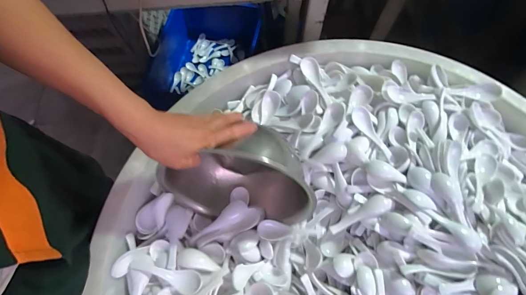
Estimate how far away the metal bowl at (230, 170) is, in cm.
49.0
